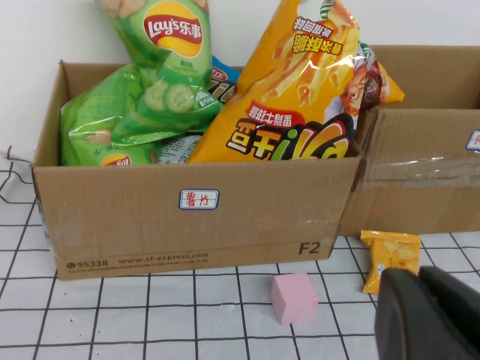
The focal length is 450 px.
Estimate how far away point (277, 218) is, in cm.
52.0
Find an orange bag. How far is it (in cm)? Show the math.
Position in the image: (309, 78)
Endpoints: (244, 69), (354, 133)
Apparent size = sqrt((354 - 244)**2 + (133 - 69)**2) = 127 px
Real size ~ 13.4 cm
Depth = focal length * real size / apparent size = 450 * 13.4 / 127 = 47.5 cm
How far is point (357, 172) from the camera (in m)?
0.503
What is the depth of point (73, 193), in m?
0.409
